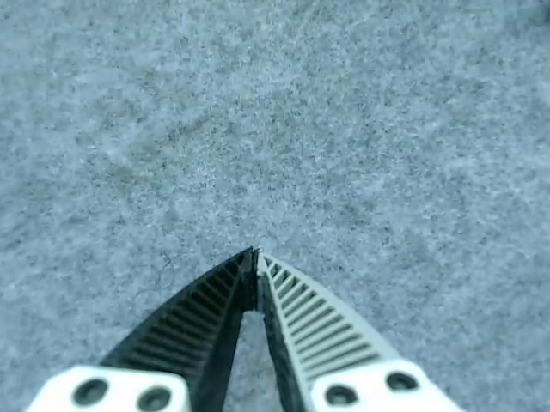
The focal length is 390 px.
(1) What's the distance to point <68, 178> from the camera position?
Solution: 14.6 centimetres.
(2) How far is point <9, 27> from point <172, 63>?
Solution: 6.8 centimetres.
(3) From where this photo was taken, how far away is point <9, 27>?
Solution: 15.3 centimetres.
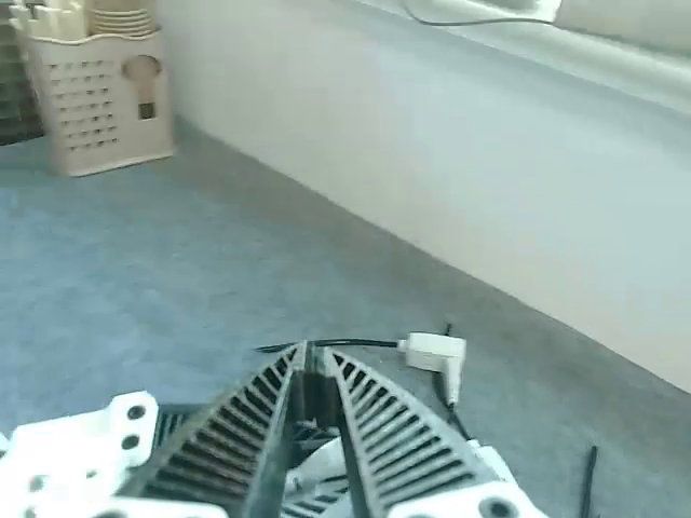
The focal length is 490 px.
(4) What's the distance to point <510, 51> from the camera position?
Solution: 41.4 centimetres.
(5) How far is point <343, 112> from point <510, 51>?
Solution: 22.3 centimetres.
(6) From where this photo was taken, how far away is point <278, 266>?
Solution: 51.3 centimetres.
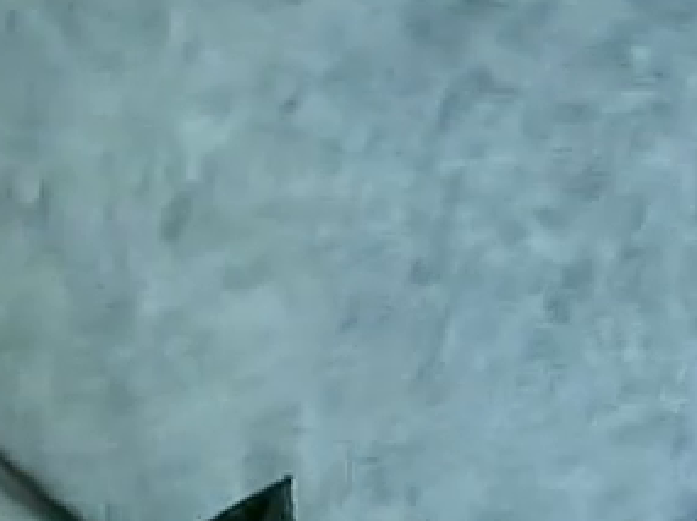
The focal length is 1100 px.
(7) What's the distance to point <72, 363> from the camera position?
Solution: 24.5 centimetres.
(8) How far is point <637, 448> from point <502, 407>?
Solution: 2.8 centimetres.
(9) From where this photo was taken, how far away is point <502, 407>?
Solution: 22.4 centimetres.
